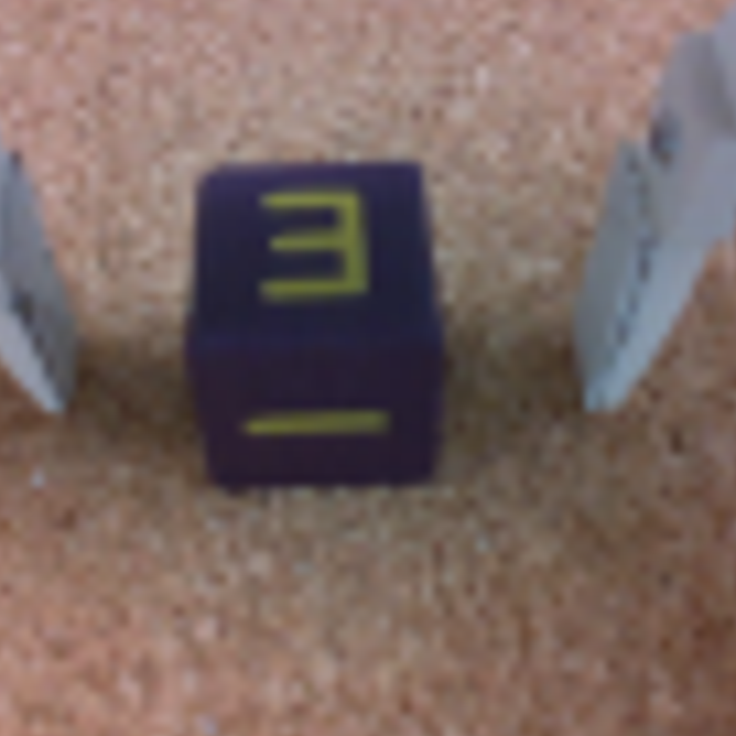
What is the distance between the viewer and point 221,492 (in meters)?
0.179

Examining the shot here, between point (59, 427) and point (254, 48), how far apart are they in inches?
4.20

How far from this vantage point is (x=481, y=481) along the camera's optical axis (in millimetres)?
180

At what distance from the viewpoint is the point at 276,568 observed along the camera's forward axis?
6.72 inches

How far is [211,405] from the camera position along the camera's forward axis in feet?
0.509

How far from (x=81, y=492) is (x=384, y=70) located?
0.118 metres

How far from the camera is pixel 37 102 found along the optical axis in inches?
9.53

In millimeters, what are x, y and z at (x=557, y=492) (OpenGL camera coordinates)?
(29, -19, -178)

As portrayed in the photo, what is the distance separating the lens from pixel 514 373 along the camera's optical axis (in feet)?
0.634

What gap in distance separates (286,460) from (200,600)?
0.079 feet

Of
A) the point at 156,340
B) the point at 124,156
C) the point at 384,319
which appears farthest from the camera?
the point at 124,156

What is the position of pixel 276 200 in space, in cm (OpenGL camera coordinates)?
(-1.2, 2.3, -15.3)

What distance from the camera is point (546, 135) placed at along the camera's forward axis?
0.231 meters

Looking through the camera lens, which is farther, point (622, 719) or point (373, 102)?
point (373, 102)

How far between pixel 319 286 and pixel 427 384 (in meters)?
0.020

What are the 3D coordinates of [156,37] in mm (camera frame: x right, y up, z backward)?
(-48, 75, -256)

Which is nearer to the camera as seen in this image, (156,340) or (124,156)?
(156,340)

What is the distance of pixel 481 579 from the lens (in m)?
0.169

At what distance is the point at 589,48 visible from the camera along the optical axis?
0.249 metres

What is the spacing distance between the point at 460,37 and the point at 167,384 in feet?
0.365

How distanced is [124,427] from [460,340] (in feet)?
0.193

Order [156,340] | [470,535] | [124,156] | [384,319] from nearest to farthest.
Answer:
[384,319]
[470,535]
[156,340]
[124,156]

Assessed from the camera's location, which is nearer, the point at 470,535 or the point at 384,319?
the point at 384,319
